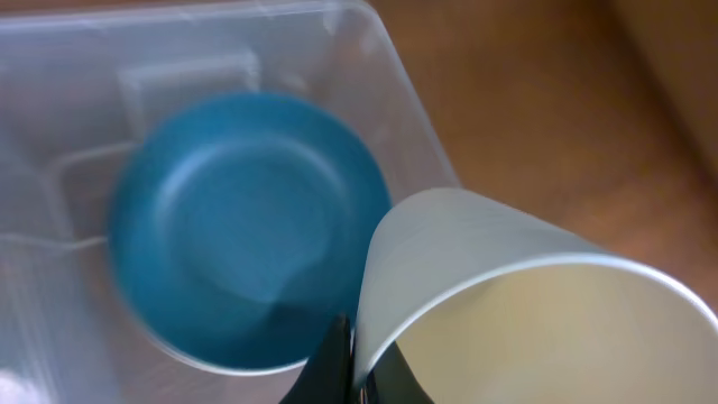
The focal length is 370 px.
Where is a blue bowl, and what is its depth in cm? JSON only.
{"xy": [250, 207], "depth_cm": 31.0}
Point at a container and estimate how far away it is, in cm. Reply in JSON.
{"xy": [106, 69], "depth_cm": 22.5}
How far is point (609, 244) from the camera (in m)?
0.489
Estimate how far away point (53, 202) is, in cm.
28.3
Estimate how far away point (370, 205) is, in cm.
31.7
